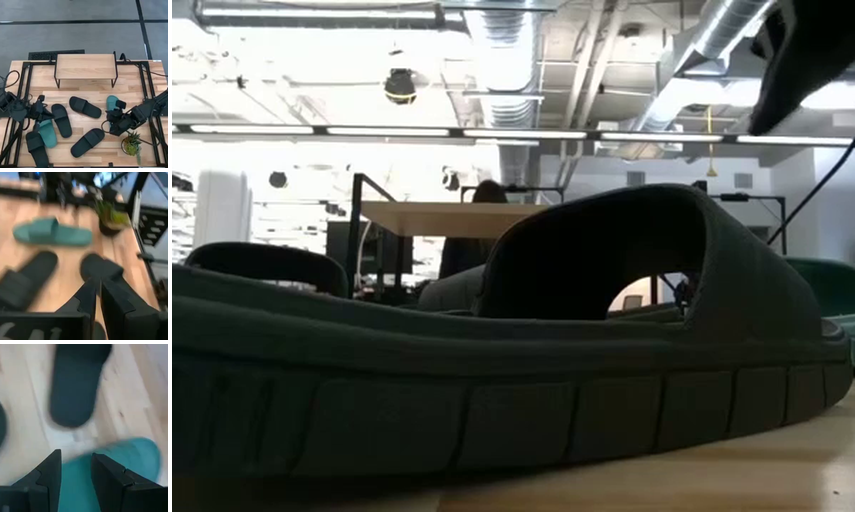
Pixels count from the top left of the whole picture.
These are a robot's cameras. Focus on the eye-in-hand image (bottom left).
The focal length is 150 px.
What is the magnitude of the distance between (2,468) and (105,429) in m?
0.18

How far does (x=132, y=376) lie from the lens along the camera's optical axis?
322mm

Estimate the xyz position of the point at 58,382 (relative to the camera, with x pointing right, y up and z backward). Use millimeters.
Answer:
(-40, 72, -236)

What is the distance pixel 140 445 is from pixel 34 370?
22.3 cm

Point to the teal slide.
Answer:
(140, 457)

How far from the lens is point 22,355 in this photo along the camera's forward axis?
0.833 feet

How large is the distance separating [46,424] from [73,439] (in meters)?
0.05

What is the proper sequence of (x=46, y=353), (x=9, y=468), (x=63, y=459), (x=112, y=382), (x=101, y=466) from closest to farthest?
(x=101, y=466), (x=9, y=468), (x=63, y=459), (x=46, y=353), (x=112, y=382)

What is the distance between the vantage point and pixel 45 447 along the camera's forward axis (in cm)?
23.8

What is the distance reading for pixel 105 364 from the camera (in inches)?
12.07

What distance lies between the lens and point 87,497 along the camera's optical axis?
8.57 inches

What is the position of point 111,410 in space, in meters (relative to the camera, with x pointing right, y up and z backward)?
(0.049, 0.032, -0.291)

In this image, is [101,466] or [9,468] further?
[9,468]

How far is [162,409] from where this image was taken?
1.083 ft

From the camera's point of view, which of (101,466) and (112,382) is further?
(112,382)

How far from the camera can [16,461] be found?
21.9cm

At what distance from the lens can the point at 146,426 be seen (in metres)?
0.31

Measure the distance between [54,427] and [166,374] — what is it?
10.70 inches
